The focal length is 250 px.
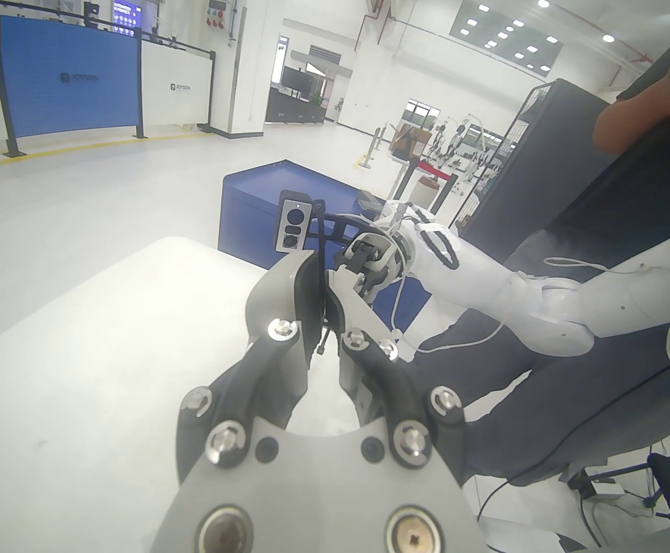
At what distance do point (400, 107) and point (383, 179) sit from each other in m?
2.752

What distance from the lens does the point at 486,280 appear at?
0.389m

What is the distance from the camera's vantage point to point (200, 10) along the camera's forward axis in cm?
318.8

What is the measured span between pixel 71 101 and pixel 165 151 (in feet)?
3.125

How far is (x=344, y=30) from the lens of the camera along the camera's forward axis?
204.84 inches

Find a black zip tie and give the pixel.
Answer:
(319, 236)

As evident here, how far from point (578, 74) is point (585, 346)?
732.9cm

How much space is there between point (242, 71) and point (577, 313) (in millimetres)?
4791

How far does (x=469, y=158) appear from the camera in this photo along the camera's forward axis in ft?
16.386

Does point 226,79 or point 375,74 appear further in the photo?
point 375,74

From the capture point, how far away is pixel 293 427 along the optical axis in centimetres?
37.4

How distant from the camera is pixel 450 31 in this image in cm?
476.2

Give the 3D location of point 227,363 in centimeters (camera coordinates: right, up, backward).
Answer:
(-16.6, -14.8, -42.1)

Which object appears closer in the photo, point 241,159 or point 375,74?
point 241,159

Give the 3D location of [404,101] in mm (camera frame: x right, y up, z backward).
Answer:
(1814, 4003, -5585)

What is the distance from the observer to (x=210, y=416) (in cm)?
6.6

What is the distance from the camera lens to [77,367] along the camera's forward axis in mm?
336

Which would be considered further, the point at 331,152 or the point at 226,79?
the point at 331,152
